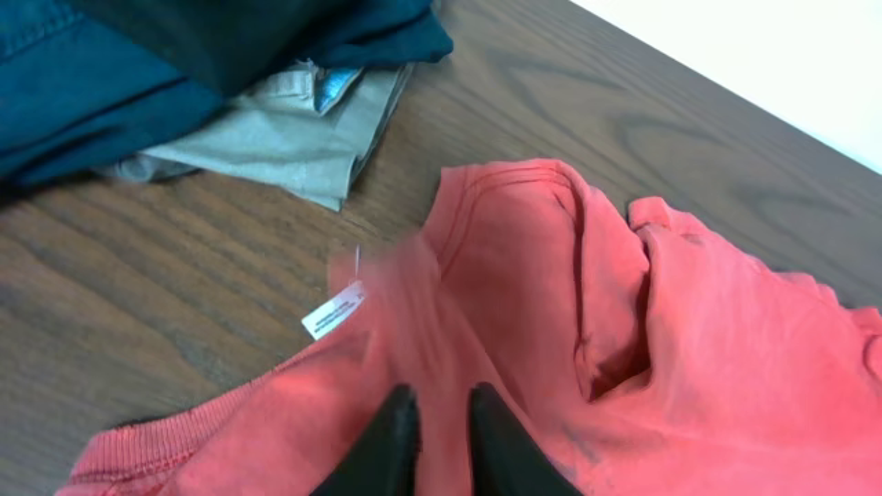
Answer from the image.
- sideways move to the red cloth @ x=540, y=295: right: 5 cm
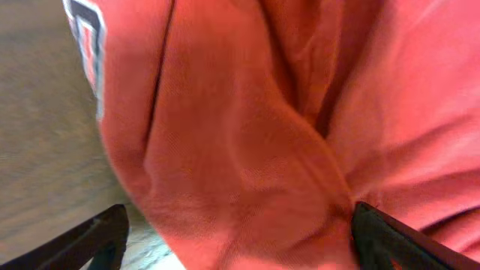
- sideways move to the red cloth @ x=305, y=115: right: 3 cm
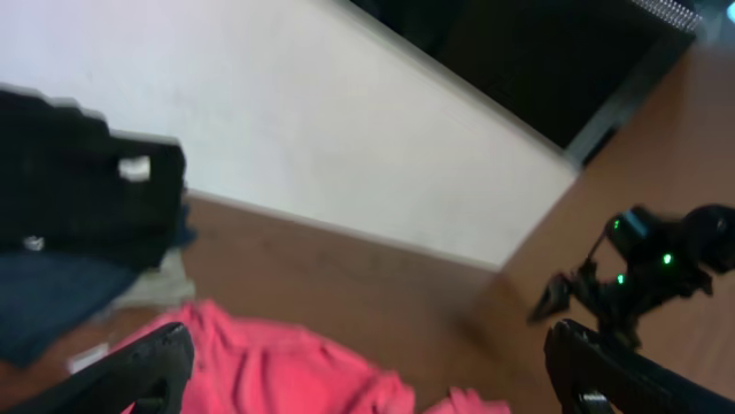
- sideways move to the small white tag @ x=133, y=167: left: 26 cm
